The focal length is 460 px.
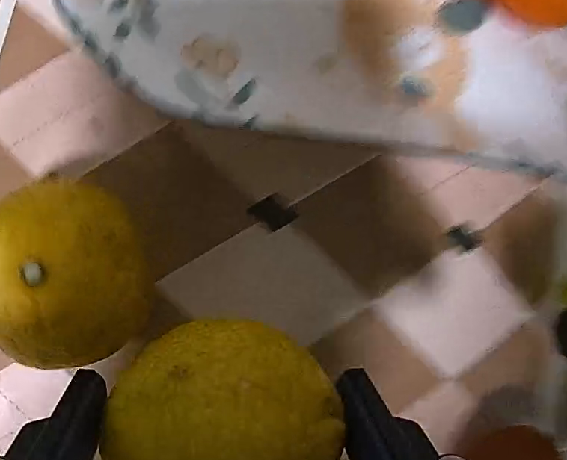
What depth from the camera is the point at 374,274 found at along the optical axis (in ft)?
0.572

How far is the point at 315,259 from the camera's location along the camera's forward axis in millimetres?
170

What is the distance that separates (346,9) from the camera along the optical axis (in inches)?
6.87

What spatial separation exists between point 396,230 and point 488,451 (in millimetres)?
97

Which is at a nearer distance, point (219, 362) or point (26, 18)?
point (219, 362)

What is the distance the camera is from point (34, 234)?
0.105 metres

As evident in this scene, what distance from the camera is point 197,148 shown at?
0.164 metres

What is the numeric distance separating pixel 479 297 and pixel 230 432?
14.1 cm

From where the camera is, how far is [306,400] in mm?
89

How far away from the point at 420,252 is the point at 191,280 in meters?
0.090

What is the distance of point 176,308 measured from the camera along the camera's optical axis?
0.158 meters

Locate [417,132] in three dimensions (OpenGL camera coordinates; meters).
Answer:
(0.051, 0.037, -0.168)

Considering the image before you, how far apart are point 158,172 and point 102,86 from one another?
0.041 m

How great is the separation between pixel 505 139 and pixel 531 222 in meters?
0.044

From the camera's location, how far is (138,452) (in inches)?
3.16

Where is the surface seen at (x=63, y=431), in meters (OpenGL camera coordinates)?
(-0.042, -0.040, -0.076)

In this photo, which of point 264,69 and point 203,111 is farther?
point 264,69

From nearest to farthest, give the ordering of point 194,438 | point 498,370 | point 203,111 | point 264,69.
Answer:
point 194,438 < point 203,111 < point 264,69 < point 498,370

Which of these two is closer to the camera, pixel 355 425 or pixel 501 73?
pixel 355 425

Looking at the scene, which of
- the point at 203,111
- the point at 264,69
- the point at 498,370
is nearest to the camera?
the point at 203,111

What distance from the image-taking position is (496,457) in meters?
0.148

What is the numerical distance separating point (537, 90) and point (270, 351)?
0.614 ft

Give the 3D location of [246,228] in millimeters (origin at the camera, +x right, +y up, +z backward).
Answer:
(-13, 1, -166)
